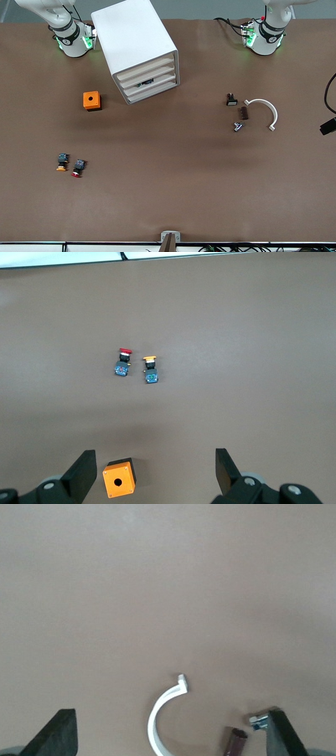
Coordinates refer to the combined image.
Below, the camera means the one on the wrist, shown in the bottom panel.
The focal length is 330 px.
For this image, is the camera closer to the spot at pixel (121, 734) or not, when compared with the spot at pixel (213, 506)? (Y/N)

N

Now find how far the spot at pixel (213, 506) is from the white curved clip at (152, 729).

40.0 centimeters

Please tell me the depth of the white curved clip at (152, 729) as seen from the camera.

59.4 centimeters

